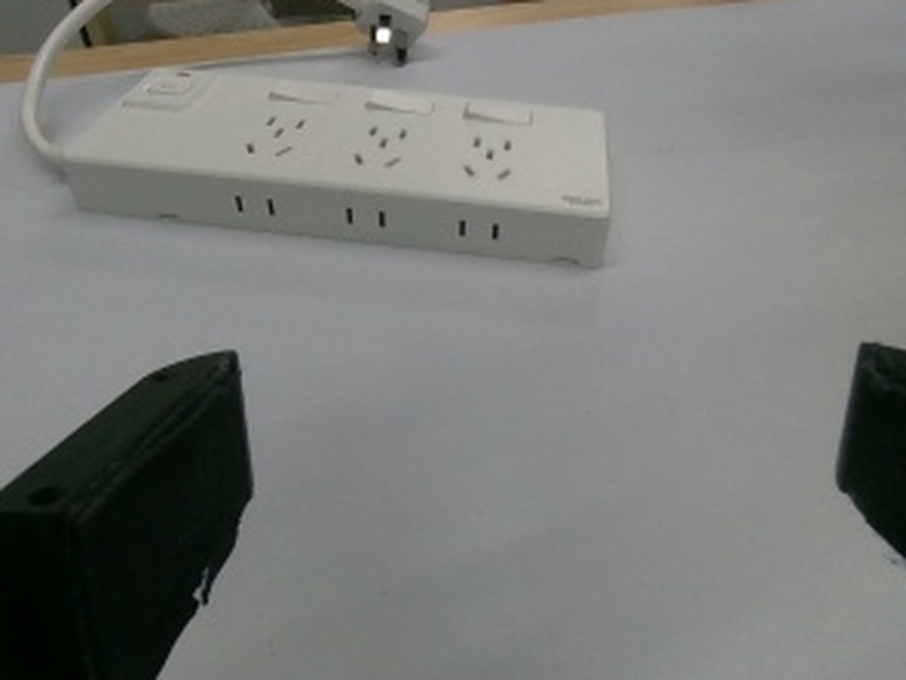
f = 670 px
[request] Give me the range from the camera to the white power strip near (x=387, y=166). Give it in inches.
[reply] approx. 10.3 in
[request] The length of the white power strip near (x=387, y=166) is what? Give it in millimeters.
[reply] approx. 211 mm
